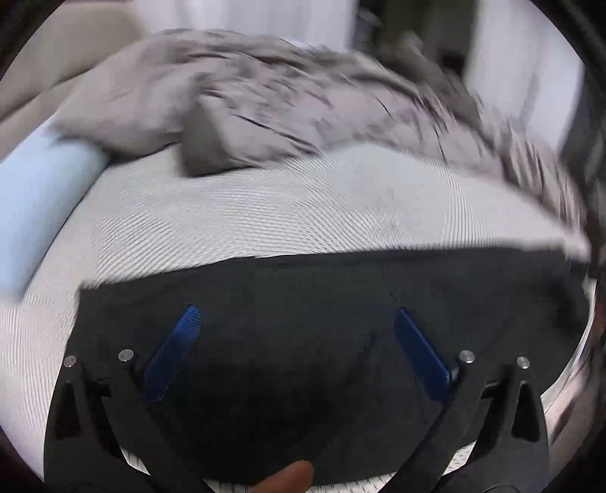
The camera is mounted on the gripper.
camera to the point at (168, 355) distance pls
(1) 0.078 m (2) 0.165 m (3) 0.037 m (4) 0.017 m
(1) 0.078 m
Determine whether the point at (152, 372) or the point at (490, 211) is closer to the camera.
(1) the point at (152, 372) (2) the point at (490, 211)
(1) the point at (152, 372)
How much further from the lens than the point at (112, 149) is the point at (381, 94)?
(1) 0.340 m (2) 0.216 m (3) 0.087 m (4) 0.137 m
(4) 0.137 m
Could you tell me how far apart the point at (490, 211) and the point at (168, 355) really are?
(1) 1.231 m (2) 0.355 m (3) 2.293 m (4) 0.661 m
(4) 0.661 m
